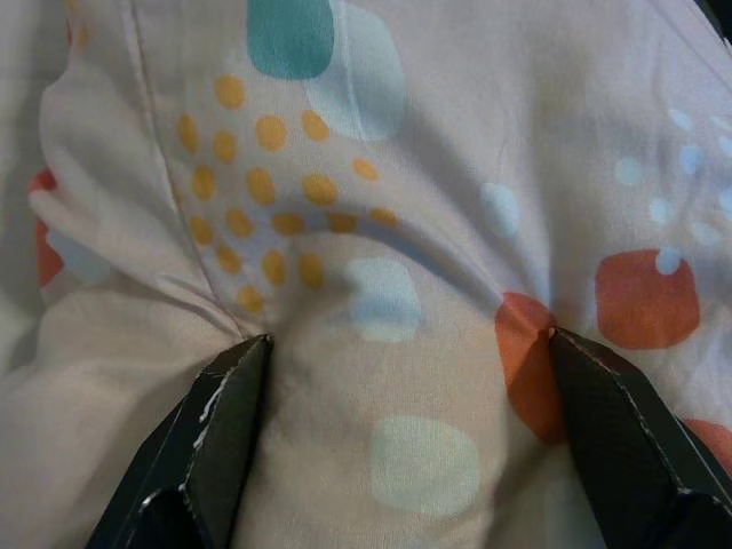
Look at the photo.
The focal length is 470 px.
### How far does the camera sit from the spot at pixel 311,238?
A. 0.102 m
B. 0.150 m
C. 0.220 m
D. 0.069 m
A

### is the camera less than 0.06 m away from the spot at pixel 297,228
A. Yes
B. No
B

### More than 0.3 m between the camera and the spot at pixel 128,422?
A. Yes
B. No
B

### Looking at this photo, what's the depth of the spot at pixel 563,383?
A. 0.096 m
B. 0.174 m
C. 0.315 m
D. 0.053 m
A

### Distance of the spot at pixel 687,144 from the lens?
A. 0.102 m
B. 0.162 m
A

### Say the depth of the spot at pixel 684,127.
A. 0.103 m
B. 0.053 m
A

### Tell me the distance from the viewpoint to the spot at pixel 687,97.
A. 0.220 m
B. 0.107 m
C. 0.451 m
B

